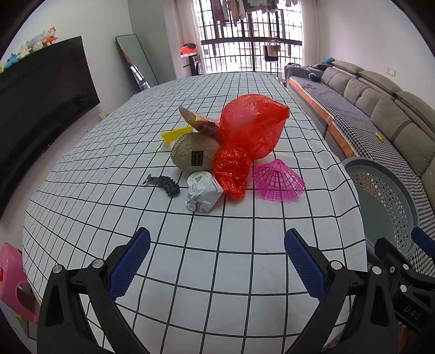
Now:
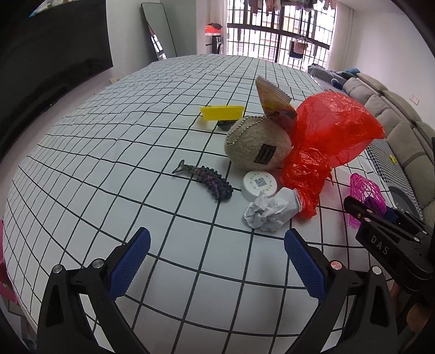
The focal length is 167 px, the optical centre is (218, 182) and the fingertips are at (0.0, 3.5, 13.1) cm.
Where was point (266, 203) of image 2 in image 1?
[192, 190]
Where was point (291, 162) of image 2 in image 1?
[216, 159]
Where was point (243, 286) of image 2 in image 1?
[184, 250]
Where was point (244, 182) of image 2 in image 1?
[187, 181]
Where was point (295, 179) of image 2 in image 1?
[220, 171]
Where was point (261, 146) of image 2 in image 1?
[191, 153]
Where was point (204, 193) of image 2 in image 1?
[163, 193]
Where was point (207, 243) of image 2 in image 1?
[162, 224]
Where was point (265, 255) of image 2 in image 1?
[201, 228]
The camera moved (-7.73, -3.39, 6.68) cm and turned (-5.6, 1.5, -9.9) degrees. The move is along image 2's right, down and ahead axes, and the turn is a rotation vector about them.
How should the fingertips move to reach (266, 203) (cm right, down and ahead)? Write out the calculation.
Match in image 1: (192, 190)
Lens distortion: small
With the camera's turn undone = (192, 190) rotated by (5.6, -1.5, 9.9) degrees = (188, 169)
Shift in x = 188 - 266 = -78 px
Pixels from centre = 188 - 218 = -30 px
Depth = (focal length · move right - pixels from centre · move ahead) / shift = (167 · (-7.73) - (-30) · 6.68) / (-78) = (-1290.91 - (-200.4)) / (-78) = -1090.51 / (-78) = 14.0 cm
Right of the camera ≈ 4.2 cm
Down from the camera ≈ 1.8 cm
From the fingertips = (right, down, depth) - fingertips = (4.2, 1.8, 14.0) - (0.0, 3.5, 13.1) = (4.2, -1.7, 0.9) cm
Between the fingers? maybe
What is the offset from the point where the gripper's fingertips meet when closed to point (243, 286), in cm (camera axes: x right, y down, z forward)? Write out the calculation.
Match in image 1: (184, 250)
Lens distortion: too large to triangulate
Depth ≈ 12.1 cm
Right of the camera ≈ 2.1 cm
Down from the camera ≈ 8.8 cm
From the fingertips = (right, down, depth) - fingertips = (2.1, 8.8, 12.1) - (0.0, 3.5, 13.1) = (2.1, 5.3, -1.0) cm
Between the fingers? no
